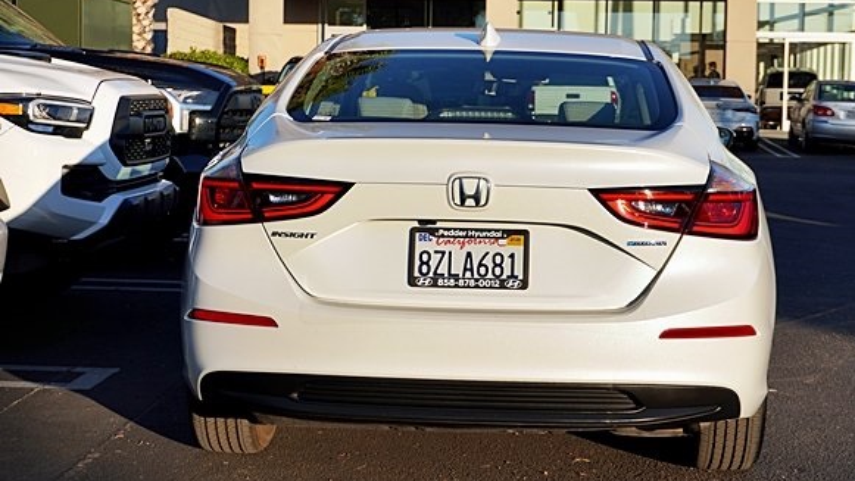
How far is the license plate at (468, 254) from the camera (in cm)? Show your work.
Opposite edges: (408, 256), (528, 260)
Actual size ≈ 31.0 cm
Apparent size = √((528 − 408)² + (260 − 256)²) = 120 px
Focal length ≈ 1490 px
Distance from the camera = focal length × actual size ÷ apparent size = 1490 × 31.0 ÷ 120 = 384.9 cm
